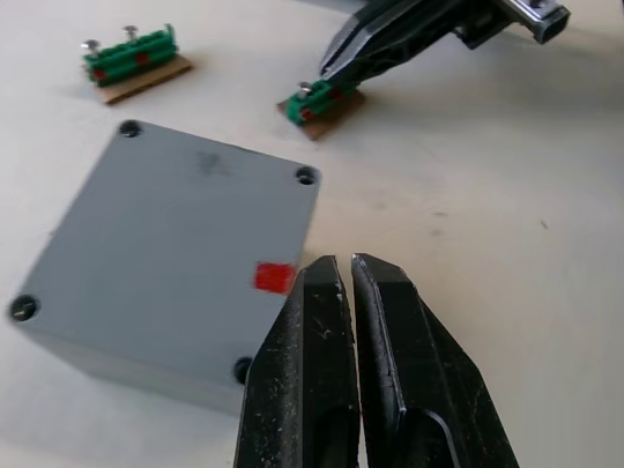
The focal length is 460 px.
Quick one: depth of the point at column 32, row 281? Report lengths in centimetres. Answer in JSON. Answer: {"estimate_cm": 12}
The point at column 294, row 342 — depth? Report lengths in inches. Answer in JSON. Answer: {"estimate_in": 3}
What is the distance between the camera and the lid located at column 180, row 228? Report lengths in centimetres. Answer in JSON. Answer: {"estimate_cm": 14}
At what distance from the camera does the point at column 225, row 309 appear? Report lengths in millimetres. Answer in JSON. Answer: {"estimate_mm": 127}
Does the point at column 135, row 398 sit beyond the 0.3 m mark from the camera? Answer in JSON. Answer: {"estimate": false}
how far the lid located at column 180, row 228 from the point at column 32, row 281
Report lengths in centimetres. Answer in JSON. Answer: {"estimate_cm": 4}
